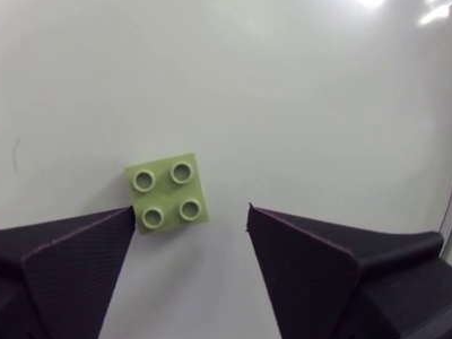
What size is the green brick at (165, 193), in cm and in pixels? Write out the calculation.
Actual span ≈ 3.2 cm
Opposite edges: (131, 201), (201, 186)
Span in the image = sqrt((201 - 131)^2 + (201 - 186)^2) = 72 px
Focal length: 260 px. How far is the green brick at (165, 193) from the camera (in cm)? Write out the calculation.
Depth = focal length * actual span / span in the image = 260 * 3.2 / 72 = 11.6 cm
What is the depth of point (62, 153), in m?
0.123
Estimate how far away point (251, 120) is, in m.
0.133
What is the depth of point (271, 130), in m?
0.133
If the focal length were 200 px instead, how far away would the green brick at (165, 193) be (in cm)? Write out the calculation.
Depth = focal length * actual span / span in the image = 200 * 3.2 / 72 = 8.9 cm
